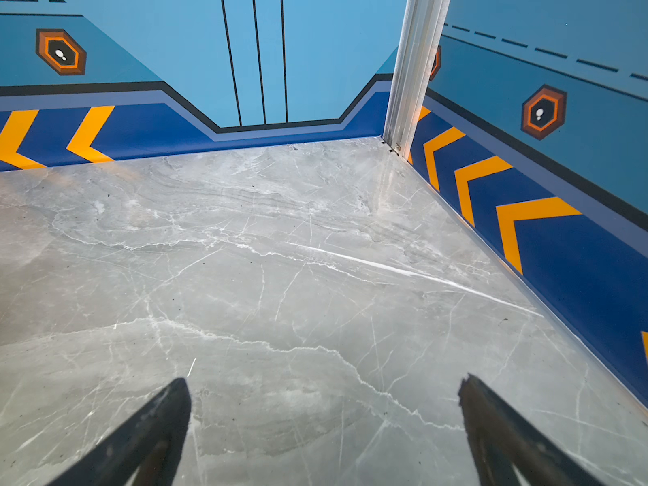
Pixel 94,412 vs pixel 19,238: is the first one nearer the camera? (Y/N)
Y
How far is pixel 428,404 from where the picture was taken?
178mm
Length of the straight line joining pixel 94,412 and pixel 251,204?
208mm
Of the two, pixel 415,42 and pixel 251,204, which one is farther back?
pixel 415,42
What is the depth value of pixel 518,99?
289mm
